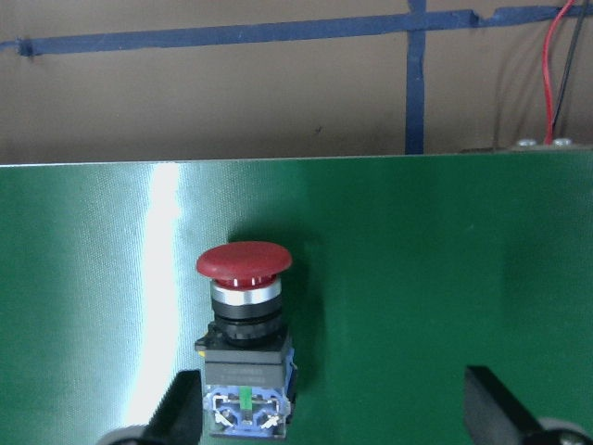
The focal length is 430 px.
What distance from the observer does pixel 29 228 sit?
210mm

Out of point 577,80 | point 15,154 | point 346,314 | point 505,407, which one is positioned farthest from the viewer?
point 15,154

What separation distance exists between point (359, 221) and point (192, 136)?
0.128m

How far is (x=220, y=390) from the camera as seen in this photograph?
0.174m

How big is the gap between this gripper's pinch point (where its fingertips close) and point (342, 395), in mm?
49

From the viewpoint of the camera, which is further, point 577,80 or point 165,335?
point 577,80

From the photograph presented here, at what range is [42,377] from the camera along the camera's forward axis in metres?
0.218

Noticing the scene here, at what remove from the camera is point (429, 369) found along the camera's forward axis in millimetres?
196

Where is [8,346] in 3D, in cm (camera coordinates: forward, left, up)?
(21.9, 14.8, -6.3)

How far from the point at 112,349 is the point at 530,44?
273 mm

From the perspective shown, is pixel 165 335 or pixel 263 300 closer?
pixel 263 300

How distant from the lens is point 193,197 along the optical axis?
0.198 meters

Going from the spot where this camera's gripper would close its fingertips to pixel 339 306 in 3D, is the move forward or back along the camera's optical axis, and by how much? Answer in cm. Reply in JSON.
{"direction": "forward", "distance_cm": 3.7}

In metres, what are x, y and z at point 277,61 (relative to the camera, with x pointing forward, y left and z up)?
(0.252, 0.012, 0.094)

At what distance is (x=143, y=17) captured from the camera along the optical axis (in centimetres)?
25.7

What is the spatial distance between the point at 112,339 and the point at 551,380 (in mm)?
206

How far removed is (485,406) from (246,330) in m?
0.090

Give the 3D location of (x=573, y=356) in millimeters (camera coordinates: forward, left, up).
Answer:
(188, -121, -59)

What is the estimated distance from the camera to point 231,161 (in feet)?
0.631

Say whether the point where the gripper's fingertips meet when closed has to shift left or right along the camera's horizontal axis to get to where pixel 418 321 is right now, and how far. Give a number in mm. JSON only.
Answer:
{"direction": "right", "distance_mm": 42}

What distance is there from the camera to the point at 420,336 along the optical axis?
0.195 m

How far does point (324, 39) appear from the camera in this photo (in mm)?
247

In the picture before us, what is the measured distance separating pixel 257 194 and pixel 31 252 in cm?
11.7

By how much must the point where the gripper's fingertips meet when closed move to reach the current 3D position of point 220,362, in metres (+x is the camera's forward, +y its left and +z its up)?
(0.012, 0.043, 0.002)

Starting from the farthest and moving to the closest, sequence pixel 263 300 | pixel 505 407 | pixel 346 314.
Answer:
pixel 346 314 → pixel 263 300 → pixel 505 407

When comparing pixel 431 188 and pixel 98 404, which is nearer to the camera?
pixel 431 188

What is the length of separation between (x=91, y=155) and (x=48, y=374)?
0.131 meters
